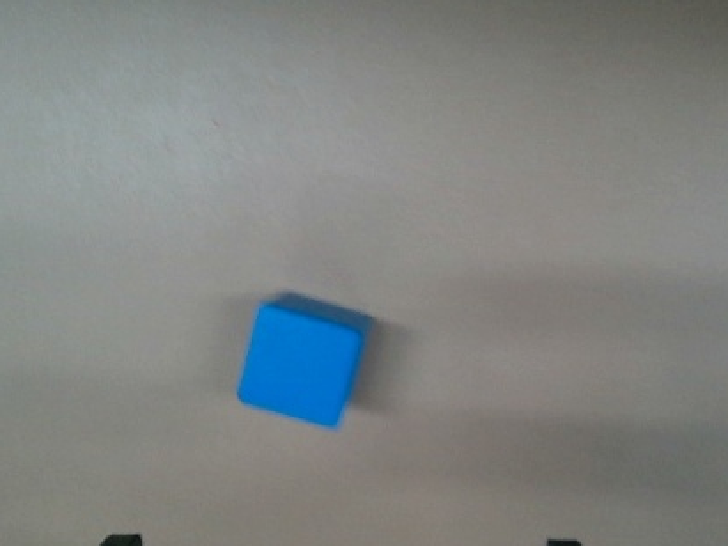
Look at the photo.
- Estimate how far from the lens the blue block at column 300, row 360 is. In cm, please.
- 32.0 cm.
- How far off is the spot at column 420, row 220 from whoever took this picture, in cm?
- 35.7 cm.
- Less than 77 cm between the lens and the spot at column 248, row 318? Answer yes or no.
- Yes.
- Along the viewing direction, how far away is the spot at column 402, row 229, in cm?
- 35.8 cm.
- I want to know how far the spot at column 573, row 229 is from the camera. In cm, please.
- 34.9 cm.
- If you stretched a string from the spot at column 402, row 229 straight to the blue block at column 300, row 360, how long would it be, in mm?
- 89 mm.
